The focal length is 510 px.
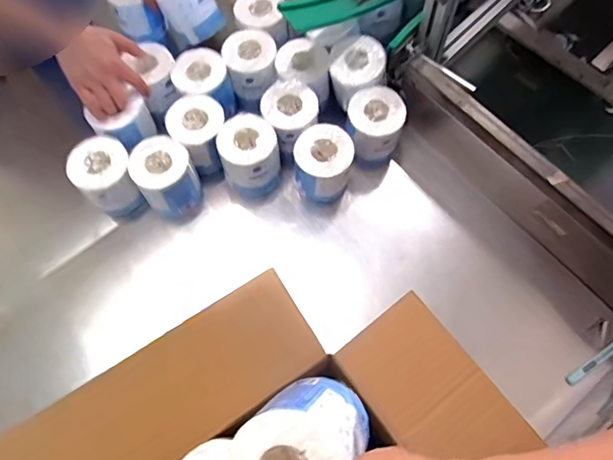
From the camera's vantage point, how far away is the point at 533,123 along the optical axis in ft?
6.998

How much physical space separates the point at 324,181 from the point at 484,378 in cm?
45.5

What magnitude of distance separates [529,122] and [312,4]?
62.96 inches

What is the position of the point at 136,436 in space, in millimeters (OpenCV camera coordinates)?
(-212, 258, 638)

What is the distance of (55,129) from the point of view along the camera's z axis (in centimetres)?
114.4

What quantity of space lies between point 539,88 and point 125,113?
1784 millimetres

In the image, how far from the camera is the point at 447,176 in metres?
0.974

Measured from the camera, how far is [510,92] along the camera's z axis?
81.66 inches

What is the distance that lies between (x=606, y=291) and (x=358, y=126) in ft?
1.642

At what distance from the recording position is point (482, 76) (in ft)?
6.698

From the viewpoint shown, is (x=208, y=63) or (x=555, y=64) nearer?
(x=208, y=63)

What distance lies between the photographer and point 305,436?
15.23 inches

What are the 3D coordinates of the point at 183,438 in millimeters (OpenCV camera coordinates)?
(-161, 272, 668)

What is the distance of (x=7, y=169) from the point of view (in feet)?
3.528

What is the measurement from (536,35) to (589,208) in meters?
1.678

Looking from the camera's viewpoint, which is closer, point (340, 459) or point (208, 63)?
point (340, 459)

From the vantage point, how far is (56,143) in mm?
1144

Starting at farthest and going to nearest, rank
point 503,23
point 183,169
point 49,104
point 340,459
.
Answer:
point 503,23, point 49,104, point 183,169, point 340,459

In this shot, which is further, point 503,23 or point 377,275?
point 503,23

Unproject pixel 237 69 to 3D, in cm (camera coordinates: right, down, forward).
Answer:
(-12.5, -29.1, 92.1)

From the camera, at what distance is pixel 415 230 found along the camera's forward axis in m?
0.886

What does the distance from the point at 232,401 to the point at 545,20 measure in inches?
89.56

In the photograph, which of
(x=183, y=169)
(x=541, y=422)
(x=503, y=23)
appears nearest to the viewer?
(x=183, y=169)
